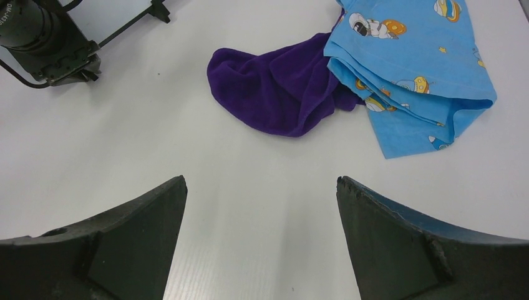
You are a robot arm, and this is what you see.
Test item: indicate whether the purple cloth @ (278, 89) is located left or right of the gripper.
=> right
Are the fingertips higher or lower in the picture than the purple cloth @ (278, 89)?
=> lower
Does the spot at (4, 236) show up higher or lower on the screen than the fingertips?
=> lower
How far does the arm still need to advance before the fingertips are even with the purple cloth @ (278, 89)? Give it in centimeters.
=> 20 centimeters
